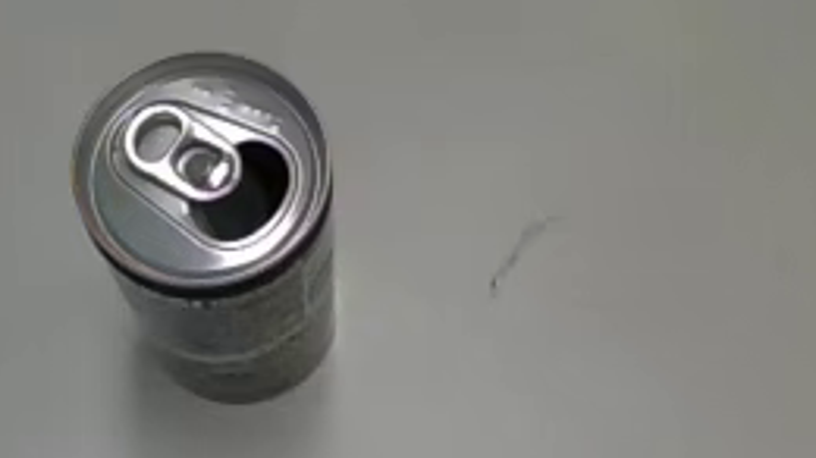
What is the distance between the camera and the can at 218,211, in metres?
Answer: 0.245 m
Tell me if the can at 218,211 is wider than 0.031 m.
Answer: yep
